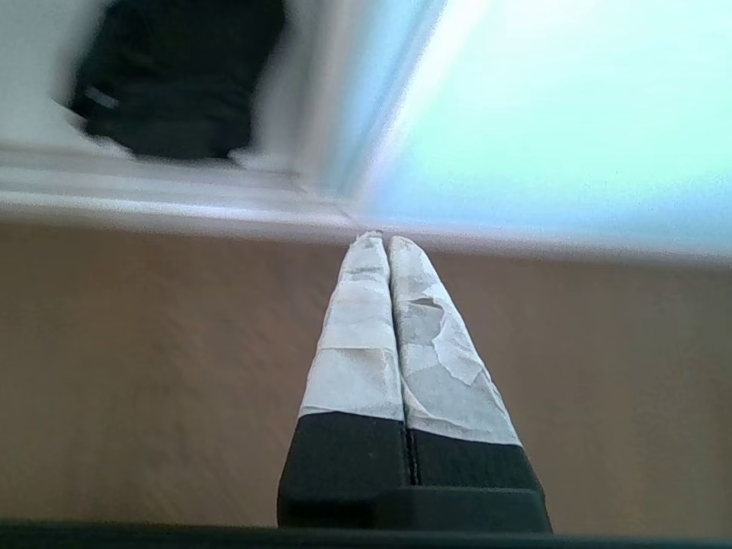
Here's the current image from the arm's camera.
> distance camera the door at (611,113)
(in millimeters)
About 605 millimeters
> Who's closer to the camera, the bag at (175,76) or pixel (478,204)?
The bag at (175,76)
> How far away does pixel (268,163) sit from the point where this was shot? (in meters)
About 0.864 meters
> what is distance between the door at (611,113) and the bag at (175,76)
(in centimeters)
About 59.4 centimeters
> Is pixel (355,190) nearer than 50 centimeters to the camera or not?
Nope
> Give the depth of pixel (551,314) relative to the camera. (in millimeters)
About 1017 millimeters
